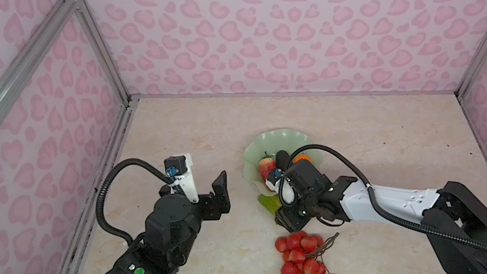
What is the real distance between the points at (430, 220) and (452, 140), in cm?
71.1
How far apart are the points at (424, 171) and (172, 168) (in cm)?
75.2
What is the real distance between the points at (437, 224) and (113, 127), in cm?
107.3
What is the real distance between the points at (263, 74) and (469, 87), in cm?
71.0
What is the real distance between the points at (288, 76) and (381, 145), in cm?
38.5
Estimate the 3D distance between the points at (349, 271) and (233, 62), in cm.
71.9
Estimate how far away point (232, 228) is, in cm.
92.5
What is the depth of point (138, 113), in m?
1.20
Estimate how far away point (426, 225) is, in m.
0.49
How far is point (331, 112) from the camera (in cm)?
118.2
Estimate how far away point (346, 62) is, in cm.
117.2
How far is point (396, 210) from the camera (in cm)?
56.2
